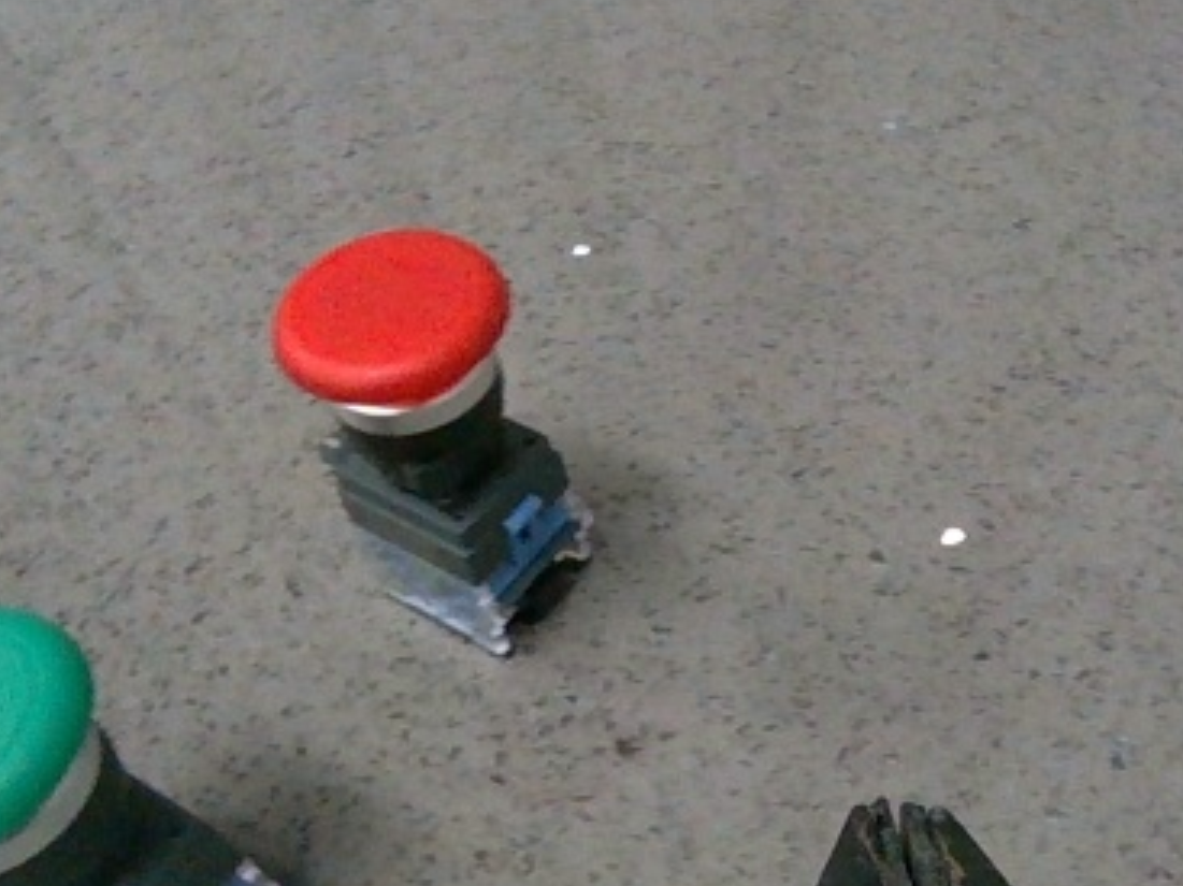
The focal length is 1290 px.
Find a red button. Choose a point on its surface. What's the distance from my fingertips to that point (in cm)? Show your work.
Where the fingertips would meet: at (849, 844), depth ≈ 10.0 cm
Red button: at (385, 323), depth ≈ 20.3 cm
Ahead = object depth - fingertip depth = 20.3 - 10.0 = 10.3 cm
Right of the fingertips ≈ -6.5 cm
Down from the fingertips ≈ -5.9 cm
Straight-line distance = √(ahead² + right² + down²) = √(10.3² + (-6.5)² + (-5.9)²) = 13.5 cm
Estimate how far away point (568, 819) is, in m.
0.235
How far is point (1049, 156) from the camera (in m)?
0.349
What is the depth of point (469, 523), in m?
0.225
